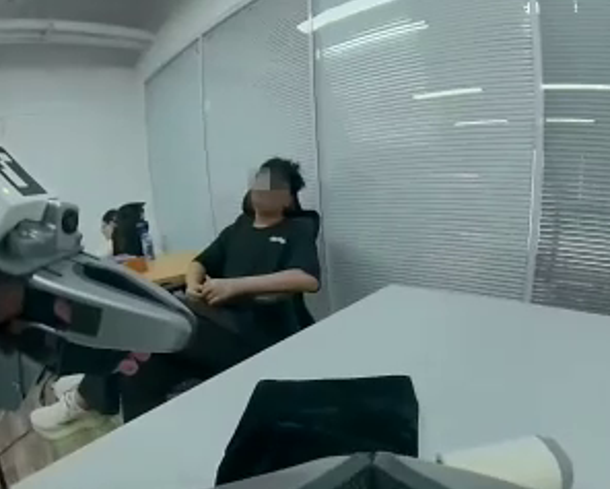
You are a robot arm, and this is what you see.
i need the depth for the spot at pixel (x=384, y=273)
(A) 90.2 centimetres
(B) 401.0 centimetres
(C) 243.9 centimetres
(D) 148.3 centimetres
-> (D) 148.3 centimetres
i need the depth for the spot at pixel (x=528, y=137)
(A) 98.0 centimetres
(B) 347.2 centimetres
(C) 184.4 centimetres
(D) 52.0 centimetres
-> (A) 98.0 centimetres
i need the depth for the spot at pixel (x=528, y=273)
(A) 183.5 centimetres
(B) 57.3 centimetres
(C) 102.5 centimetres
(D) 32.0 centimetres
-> (C) 102.5 centimetres
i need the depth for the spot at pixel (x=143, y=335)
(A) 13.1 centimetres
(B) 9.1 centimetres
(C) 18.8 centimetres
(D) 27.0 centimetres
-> (C) 18.8 centimetres
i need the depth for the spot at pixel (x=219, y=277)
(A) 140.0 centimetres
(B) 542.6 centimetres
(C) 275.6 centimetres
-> (A) 140.0 centimetres
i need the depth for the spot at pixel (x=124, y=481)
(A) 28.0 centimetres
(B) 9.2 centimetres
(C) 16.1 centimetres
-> (A) 28.0 centimetres
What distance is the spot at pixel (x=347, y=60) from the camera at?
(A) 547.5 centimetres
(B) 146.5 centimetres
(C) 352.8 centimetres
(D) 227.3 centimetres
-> (B) 146.5 centimetres
